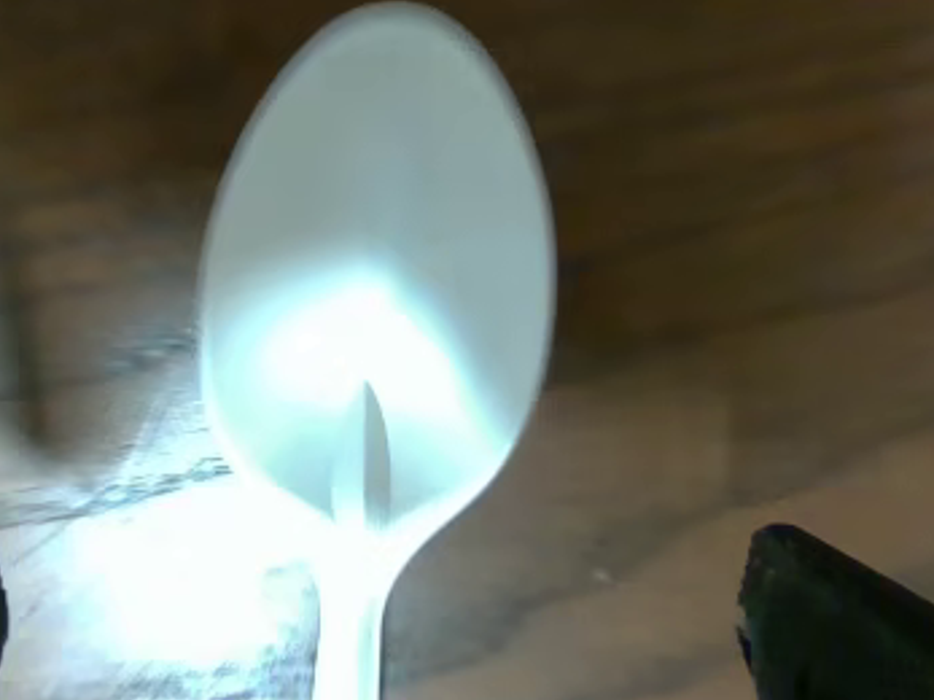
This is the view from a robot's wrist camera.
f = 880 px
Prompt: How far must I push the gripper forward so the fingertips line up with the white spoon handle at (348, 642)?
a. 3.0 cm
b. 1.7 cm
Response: b

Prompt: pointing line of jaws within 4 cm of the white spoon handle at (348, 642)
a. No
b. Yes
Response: b

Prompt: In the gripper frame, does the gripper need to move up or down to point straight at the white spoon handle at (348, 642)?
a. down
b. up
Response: a

